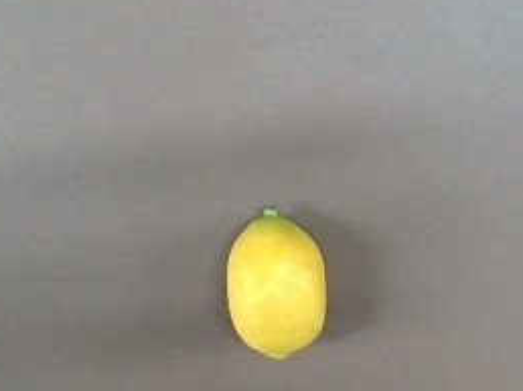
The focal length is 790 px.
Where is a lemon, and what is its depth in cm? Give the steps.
Pixel: (276, 284)
Edge pixels: (276, 211), (276, 359)
Size in pixels = 359 - 211 = 148 px
Actual size ≈ 9.1 cm
Depth = focal length · actual size / size in pixels = 790 · 9.1 / 148 = 48.6 cm
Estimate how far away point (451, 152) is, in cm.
48.5
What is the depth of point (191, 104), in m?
0.488
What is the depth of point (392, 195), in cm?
49.5
